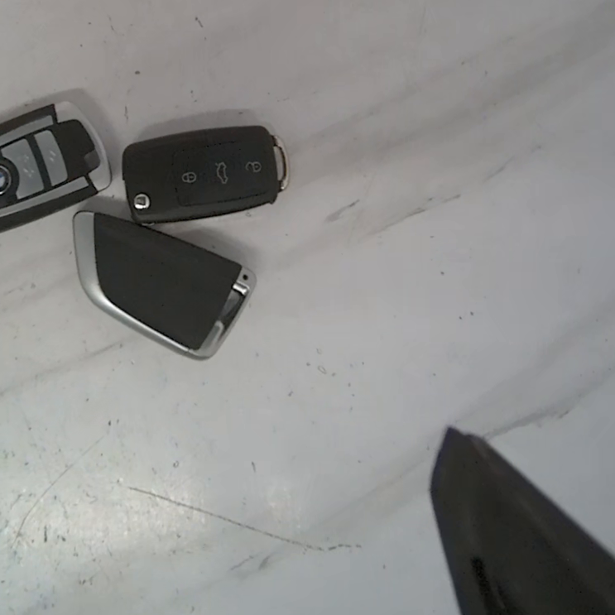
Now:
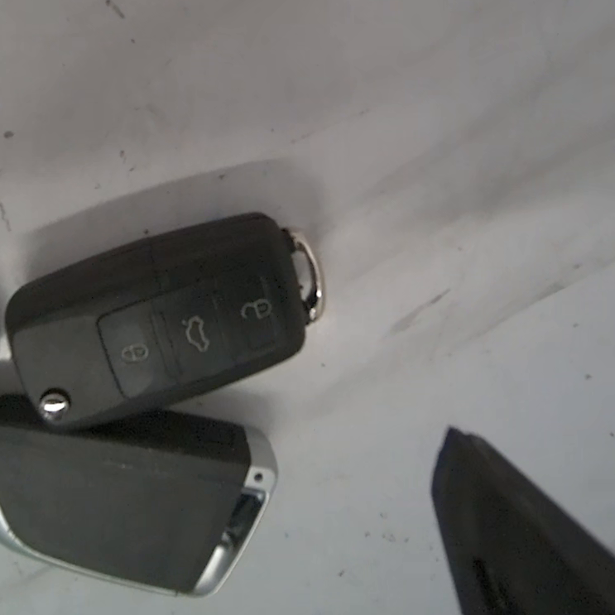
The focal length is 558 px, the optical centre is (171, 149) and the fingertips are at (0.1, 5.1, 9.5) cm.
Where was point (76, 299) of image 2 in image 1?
[163, 144]
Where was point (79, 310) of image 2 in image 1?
[163, 148]
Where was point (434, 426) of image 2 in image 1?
[351, 289]
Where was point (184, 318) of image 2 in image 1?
[217, 162]
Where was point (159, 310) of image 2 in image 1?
[204, 155]
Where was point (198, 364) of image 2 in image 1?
[221, 192]
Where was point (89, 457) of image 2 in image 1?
[153, 243]
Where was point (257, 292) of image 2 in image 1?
[254, 156]
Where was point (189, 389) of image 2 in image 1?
[215, 207]
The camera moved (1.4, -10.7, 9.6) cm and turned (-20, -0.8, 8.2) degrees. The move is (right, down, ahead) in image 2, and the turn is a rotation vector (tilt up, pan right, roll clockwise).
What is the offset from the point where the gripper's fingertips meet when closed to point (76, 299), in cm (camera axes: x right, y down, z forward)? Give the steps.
In image 1: (163, 144)
Lens distortion: small
With the camera's turn undone = (163, 144) rotated by (20, 0.8, -8.2) degrees = (155, -58)
Shift in y = -58 - 299 = -357 px
Pixels from centre = -58 - 149 = -207 px
Depth = (focal length * move down - pixels from centre * move ahead) / shift = (558 * (-10.7) - (-207) * 9.6) / (-357) = (-5970.6 - (-1987.2)) / (-357) = -3983.4 / (-357) = 11.2 cm
Right of the camera ≈ -1.9 cm
Down from the camera ≈ 2.8 cm
From the fingertips = (right, down, depth) - fingertips = (-1.9, 2.8, 11.2) - (0.1, 5.1, 9.5) = (-2.0, -2.3, 1.7) cm
Would closing now pinch that exact spot? no
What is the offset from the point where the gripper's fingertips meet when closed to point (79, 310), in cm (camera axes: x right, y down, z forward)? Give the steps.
In image 1: (163, 148)
Lens distortion: small
With the camera's turn undone = (163, 148) rotated by (20, 0.8, -8.2) degrees = (156, -54)
Shift in y = -54 - 310 = -364 px
Pixels from centre = -54 - 149 = -203 px
Depth = (focal length * move down - pixels from centre * move ahead) / shift = (558 * (-10.7) - (-203) * 9.6) / (-364) = (-5970.6 - (-1948.8)) / (-364) = -4021.8 / (-364) = 11.0 cm
Right of the camera ≈ -1.8 cm
Down from the camera ≈ 3.0 cm
From the fingertips = (right, down, depth) - fingertips = (-1.8, 3.0, 11.0) - (0.1, 5.1, 9.5) = (-1.9, -2.1, 1.5) cm
Would closing now pinch that exact spot? no
